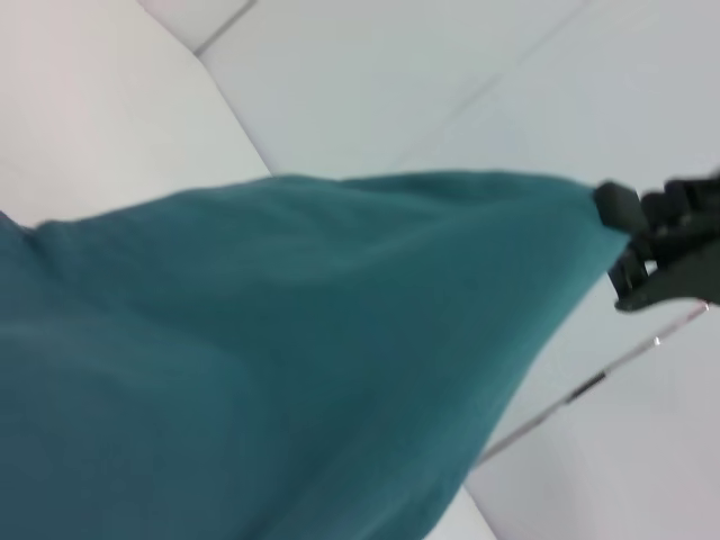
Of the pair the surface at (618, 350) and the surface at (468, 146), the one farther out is the surface at (468, 146).
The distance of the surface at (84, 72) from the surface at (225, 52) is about 52.7 cm.
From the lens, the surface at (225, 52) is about 107.0 cm away.
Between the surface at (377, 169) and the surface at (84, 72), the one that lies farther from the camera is the surface at (377, 169).
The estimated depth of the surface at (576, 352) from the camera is 76.2 cm.
